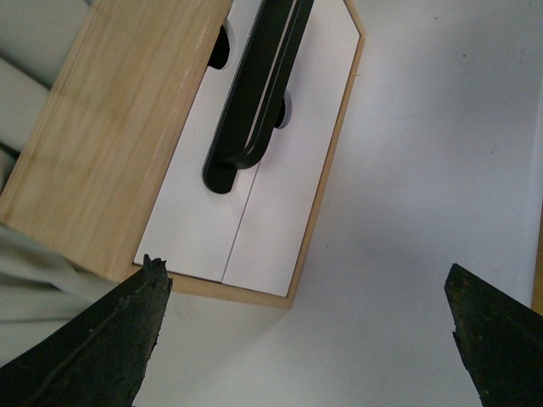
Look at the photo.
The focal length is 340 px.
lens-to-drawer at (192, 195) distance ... 9.1 inches
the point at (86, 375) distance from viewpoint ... 2.5 inches
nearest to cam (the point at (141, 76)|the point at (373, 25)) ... the point at (141, 76)
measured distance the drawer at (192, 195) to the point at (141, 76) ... 4.1 inches
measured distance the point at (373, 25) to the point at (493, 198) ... 10.4 inches
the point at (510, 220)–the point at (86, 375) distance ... 12.2 inches
